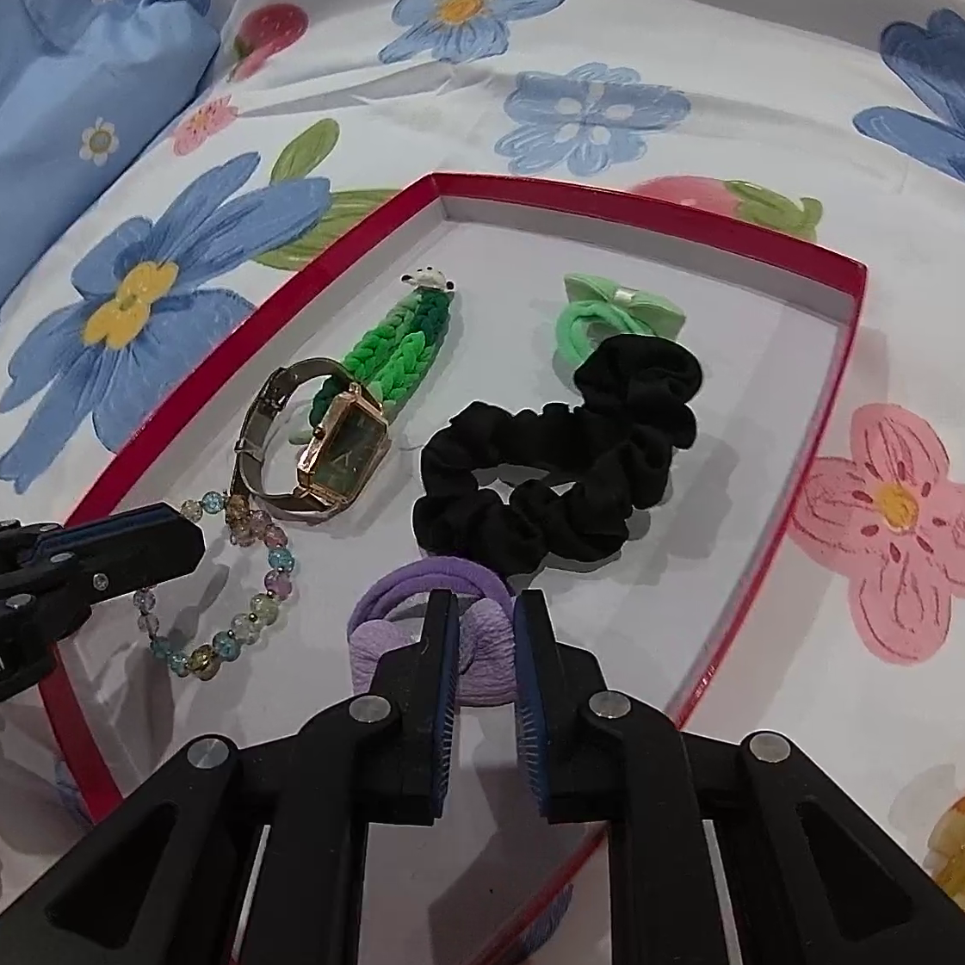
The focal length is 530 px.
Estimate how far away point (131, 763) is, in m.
0.135
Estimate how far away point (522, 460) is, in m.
0.149
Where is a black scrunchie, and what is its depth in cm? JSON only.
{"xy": [616, 442], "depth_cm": 13.2}
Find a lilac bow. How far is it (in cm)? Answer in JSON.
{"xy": [487, 625], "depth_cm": 12.2}
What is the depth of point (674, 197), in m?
0.203
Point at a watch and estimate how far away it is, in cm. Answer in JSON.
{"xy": [348, 447], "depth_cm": 16.9}
